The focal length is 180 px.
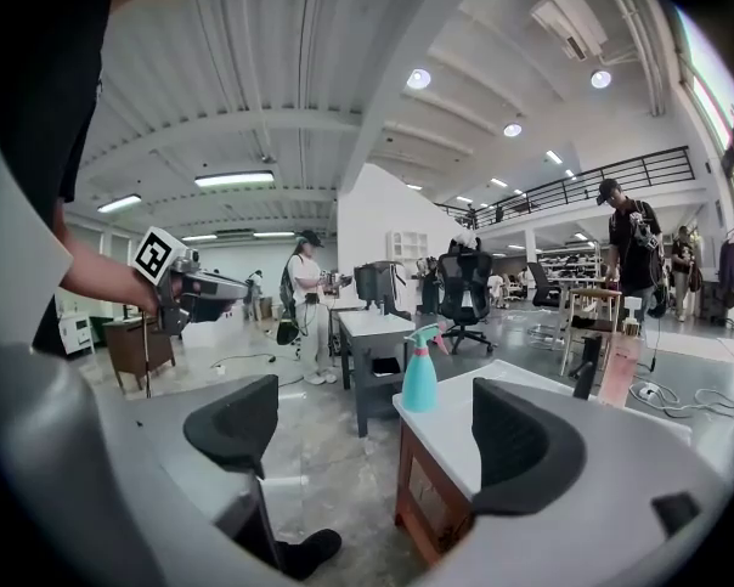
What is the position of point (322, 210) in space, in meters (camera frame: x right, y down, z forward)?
(-1.192, -2.211, 4.611)

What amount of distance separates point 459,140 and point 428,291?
670.9 cm

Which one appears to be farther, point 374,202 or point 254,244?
point 254,244

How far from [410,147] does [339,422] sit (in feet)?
27.977

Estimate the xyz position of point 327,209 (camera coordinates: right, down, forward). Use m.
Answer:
(-1.051, -2.222, 4.571)

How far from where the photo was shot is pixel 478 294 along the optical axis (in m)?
1.680

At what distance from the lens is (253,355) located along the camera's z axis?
2649 millimetres

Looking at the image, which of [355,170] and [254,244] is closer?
[355,170]

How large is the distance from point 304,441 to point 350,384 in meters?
0.819

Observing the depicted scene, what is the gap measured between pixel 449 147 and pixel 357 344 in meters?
8.350

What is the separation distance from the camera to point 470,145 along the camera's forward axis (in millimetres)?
5705

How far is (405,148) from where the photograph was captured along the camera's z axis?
20.084 feet

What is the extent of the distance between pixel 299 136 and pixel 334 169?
3.075 ft

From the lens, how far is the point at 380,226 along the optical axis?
13.149ft

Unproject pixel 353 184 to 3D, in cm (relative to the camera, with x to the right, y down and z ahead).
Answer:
(-24.0, -185.3, 283.8)

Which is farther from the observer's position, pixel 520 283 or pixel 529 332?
pixel 520 283

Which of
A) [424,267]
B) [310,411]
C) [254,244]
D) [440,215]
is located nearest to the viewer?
[310,411]

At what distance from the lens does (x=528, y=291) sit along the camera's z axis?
5108 millimetres

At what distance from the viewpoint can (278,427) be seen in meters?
1.199

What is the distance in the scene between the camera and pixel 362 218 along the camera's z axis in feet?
12.539

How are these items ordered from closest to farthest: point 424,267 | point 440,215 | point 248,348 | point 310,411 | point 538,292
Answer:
1. point 310,411
2. point 538,292
3. point 248,348
4. point 424,267
5. point 440,215

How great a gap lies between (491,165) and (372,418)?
29.225 ft

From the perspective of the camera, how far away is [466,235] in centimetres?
153.1
